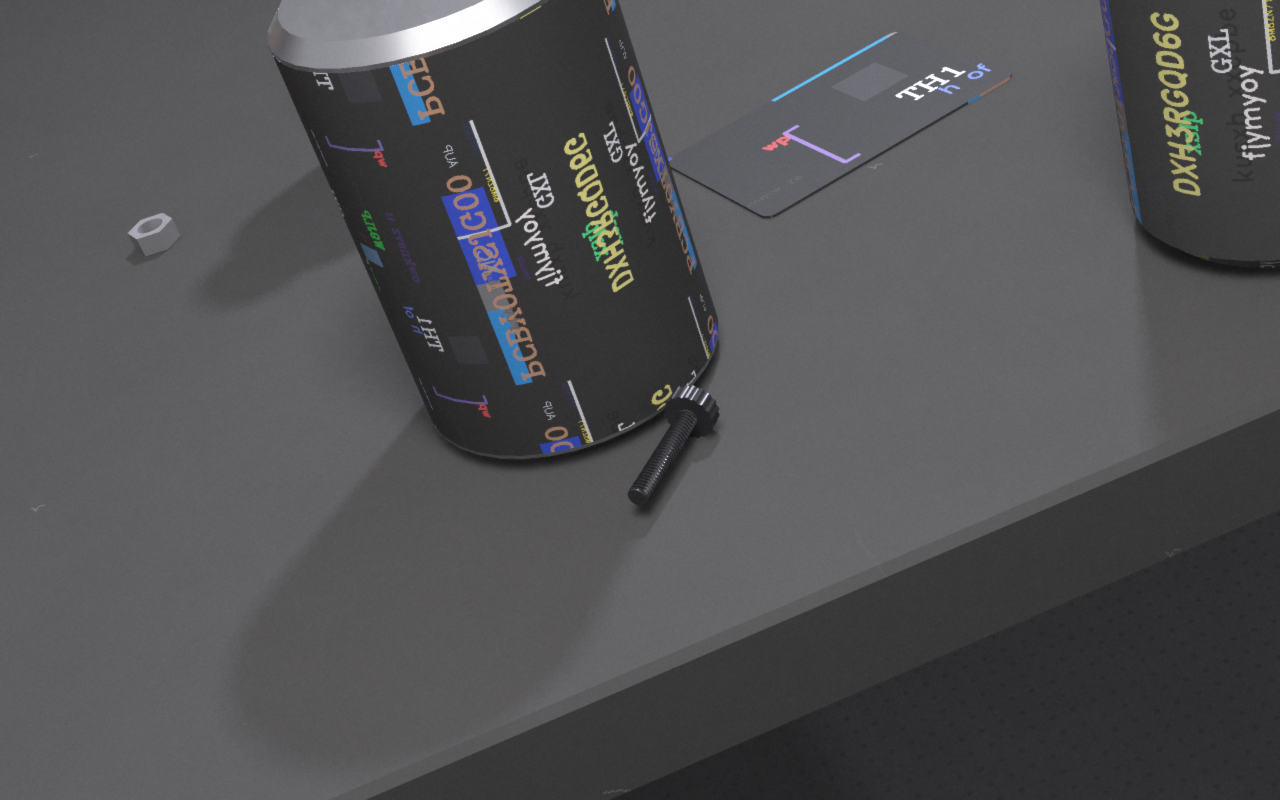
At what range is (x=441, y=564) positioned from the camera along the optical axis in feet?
1.345

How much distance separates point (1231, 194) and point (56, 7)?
56.8 cm

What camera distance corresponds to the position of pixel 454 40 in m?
0.366

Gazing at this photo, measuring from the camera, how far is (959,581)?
0.375 meters

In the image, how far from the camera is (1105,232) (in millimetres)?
440

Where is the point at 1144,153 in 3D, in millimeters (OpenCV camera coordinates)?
(111, -54, 409)

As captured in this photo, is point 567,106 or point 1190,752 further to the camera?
point 1190,752

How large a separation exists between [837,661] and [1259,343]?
0.368 ft

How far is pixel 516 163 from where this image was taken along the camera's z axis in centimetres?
38.2

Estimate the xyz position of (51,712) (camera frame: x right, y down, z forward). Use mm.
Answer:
(-129, 68, 407)

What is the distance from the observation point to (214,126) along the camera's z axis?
0.646m

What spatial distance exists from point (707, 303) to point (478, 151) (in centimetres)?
8.1

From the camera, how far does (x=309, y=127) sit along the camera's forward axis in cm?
39.4

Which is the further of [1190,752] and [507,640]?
[1190,752]

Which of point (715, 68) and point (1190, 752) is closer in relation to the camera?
point (715, 68)

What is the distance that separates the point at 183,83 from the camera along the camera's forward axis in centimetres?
68.7

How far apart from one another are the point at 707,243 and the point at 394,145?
0.129 meters
